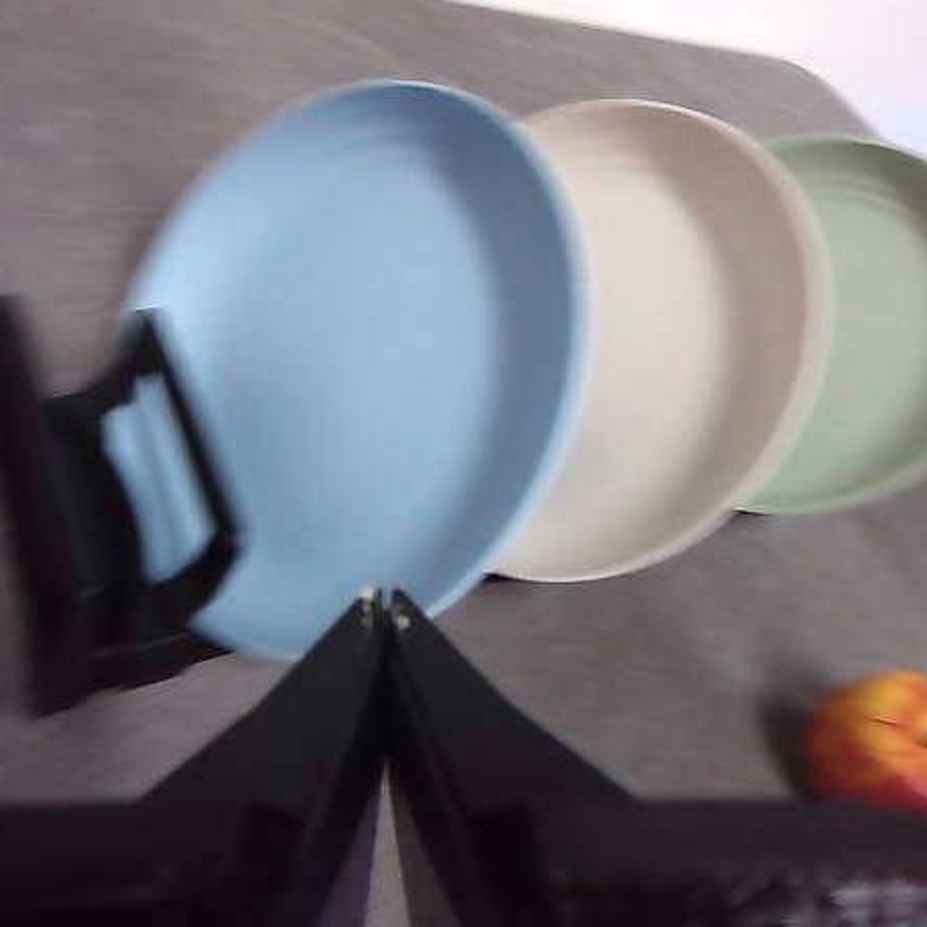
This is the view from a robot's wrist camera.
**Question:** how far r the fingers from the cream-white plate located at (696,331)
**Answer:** about 27.9 cm

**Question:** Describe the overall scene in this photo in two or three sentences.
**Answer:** Three round plates in blue, cream and green overlap in a row on a grey-brown surface, with a red and yellow fruit nearby. A black gripper reaches in from the bottom of the view, and a black object with an opening in it is at the left, against the blue plate.

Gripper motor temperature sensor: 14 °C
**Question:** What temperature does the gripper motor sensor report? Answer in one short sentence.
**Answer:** The gripper motor sensor reports 14 °C.

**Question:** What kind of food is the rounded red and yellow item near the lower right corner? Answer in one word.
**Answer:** Fruit

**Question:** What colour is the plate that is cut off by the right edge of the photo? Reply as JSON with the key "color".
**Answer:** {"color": "green"}

